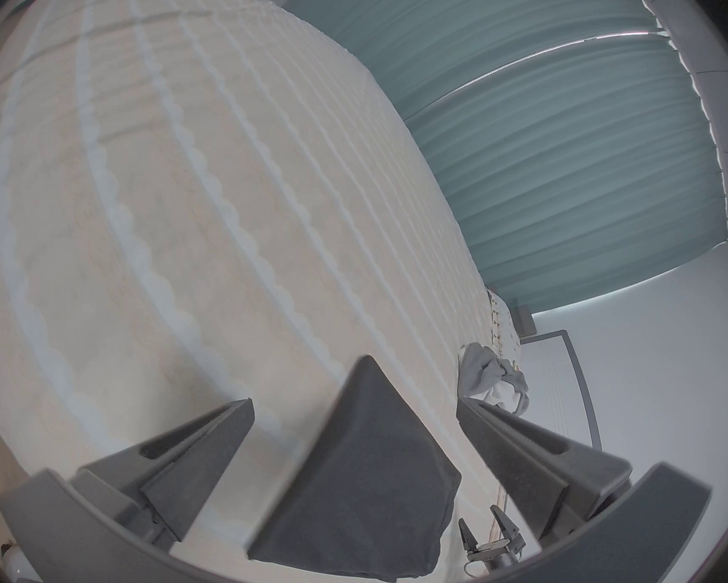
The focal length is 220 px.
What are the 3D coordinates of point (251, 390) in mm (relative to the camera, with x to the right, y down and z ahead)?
(-77, 68, 134)

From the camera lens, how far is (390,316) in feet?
0.988

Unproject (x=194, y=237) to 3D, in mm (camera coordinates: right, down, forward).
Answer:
(-119, -39, 130)

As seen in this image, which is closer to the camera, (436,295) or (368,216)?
(368,216)

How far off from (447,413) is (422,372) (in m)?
0.129

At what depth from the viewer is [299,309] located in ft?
0.620

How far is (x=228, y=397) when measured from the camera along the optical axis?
12.0cm

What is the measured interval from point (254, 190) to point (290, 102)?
0.202 meters

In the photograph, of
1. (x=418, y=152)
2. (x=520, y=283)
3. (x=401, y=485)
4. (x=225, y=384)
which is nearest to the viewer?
(x=225, y=384)

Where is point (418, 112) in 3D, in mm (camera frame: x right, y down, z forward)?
(367, -1173, 1201)

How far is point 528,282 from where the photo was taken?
1.469 m

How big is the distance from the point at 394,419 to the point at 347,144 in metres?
0.433

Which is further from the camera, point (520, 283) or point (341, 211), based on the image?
point (520, 283)

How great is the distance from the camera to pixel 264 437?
0.127m

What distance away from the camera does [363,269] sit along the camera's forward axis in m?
0.281

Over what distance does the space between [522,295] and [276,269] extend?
189.1 centimetres

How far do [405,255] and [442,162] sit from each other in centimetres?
129.8

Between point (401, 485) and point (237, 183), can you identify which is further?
point (401, 485)

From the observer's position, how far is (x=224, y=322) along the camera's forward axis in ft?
0.440

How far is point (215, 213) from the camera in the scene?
14.6cm

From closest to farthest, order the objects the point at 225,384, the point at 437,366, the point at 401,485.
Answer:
the point at 225,384, the point at 401,485, the point at 437,366

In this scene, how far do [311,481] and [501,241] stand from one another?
1.715 m

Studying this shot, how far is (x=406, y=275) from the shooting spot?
38.0cm
